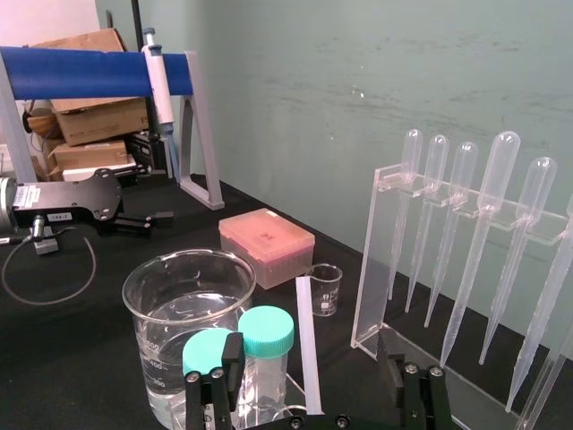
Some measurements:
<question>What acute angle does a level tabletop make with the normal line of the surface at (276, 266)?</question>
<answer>4 degrees</answer>
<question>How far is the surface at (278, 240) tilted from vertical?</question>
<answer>87 degrees</answer>
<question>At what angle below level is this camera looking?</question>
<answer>24 degrees</answer>
